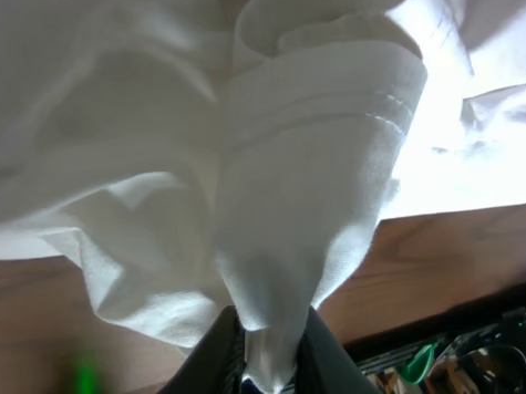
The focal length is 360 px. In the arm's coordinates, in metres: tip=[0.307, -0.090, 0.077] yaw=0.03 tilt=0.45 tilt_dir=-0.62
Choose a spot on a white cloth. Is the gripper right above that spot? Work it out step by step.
White cloth: at (156, 141)
Spot straight below the gripper: (190, 152)
Offset right in the image ~ -0.013 m
Offset up in the image ~ 0.006 m
Image right, in the arm's axes = (cos(yaw), sin(yaw)) = (cos(0.03), sin(0.03)) = (1.000, 0.030)
Image up, in the arm's axes = (-sin(yaw), cos(yaw)) = (-0.030, 1.000)
Move = offset right * image right + offset up * image up = -0.013 * (1.000, 0.030) + 0.006 * (-0.030, 1.000) = (-0.013, 0.006) m
Goal = tip + move = (0.307, -0.090) + (-0.013, 0.006) = (0.294, -0.084) m
Length of the move = sqrt((-0.013)**2 + 0.006**2) = 0.014 m
Lined up (within 0.02 m)? 0.014 < 0.02, so yes
